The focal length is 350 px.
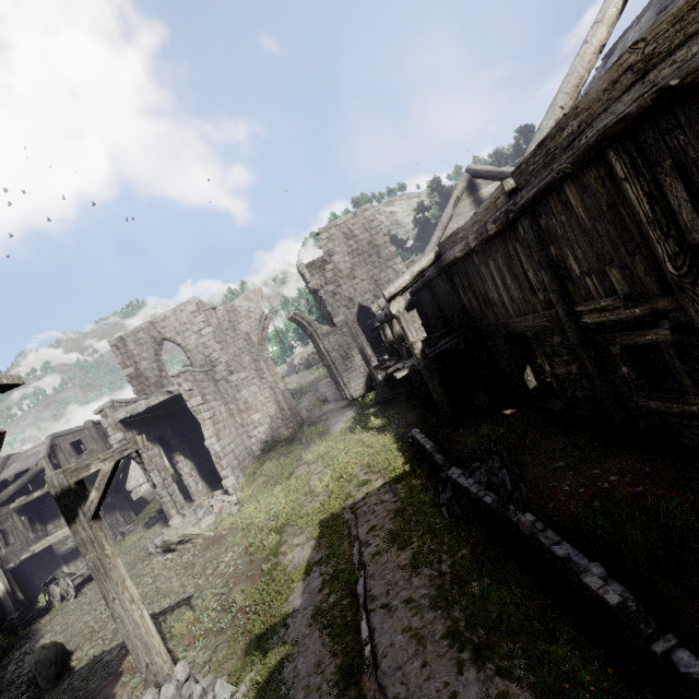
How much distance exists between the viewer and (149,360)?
21812 millimetres

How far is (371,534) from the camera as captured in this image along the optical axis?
8.16 m

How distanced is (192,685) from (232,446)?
1391 cm

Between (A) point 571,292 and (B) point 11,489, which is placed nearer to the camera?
(A) point 571,292

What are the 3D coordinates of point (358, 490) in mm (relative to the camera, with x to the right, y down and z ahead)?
(280, 4268, 10547)

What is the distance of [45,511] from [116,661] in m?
19.1

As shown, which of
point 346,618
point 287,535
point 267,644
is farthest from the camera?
point 287,535

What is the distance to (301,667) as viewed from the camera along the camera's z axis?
5652 millimetres

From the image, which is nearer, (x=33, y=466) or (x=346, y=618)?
(x=346, y=618)

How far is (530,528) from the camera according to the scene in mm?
5016

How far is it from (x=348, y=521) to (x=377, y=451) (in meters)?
3.70

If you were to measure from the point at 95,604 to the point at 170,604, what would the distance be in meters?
6.14

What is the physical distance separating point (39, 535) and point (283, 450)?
16197mm

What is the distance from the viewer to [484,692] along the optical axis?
404 cm

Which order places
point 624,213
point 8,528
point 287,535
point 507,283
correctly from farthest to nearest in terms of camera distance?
1. point 8,528
2. point 287,535
3. point 507,283
4. point 624,213

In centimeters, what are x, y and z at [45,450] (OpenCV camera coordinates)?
(-1867, 620, 2145)

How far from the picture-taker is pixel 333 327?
25.7 m

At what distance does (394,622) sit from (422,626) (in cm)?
54

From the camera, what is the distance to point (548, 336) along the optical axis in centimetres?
812

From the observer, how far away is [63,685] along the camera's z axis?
906 centimetres

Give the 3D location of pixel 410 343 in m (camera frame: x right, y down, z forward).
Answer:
(2.03, -0.20, 11.69)

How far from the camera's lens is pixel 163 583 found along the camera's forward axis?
38.2ft

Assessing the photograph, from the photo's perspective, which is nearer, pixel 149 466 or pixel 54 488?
pixel 54 488
